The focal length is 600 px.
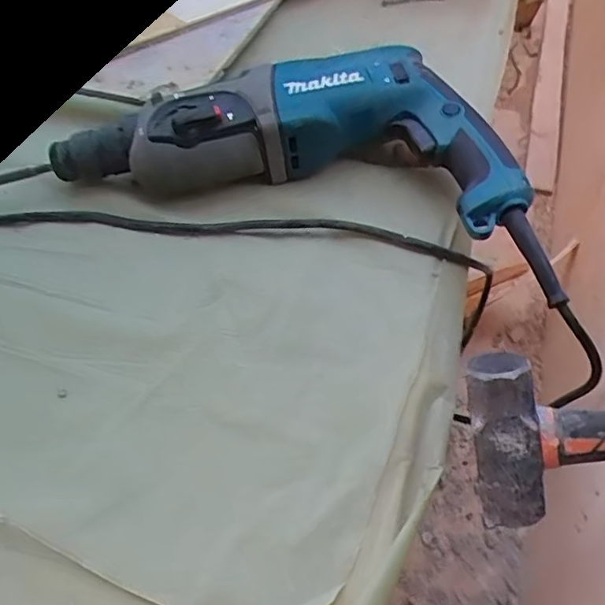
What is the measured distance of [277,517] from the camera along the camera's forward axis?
37.2 centimetres

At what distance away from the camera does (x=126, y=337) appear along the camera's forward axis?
45.4cm

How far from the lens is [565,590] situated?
18.30 inches

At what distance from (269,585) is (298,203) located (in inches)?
11.96

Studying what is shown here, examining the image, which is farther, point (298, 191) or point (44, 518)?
point (298, 191)

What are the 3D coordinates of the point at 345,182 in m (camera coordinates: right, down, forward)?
(0.039, -0.108, 0.537)

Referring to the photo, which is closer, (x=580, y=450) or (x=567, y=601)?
(x=580, y=450)

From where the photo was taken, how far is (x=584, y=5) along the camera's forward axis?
121.6 cm

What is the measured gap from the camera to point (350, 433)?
0.40 metres

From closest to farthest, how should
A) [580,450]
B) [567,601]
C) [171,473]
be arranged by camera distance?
1. [580,450]
2. [171,473]
3. [567,601]

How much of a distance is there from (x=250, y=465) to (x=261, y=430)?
0.03 meters

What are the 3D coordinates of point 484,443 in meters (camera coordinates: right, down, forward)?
(0.108, 0.084, 0.355)

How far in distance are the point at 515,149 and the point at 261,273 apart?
2.178 ft

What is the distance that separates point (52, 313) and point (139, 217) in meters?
0.11

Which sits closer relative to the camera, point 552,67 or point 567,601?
point 567,601

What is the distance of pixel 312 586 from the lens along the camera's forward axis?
0.35 metres

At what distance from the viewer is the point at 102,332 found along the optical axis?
0.46 m

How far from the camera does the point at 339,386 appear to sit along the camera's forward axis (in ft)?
1.41

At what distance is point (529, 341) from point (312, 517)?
0.51 meters

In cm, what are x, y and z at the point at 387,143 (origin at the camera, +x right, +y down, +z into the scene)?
(7.8, -14.4, 54.3)

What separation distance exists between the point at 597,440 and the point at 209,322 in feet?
0.89

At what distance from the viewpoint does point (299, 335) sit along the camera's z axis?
1.473 feet

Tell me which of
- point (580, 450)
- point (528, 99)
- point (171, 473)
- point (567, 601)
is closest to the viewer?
point (580, 450)
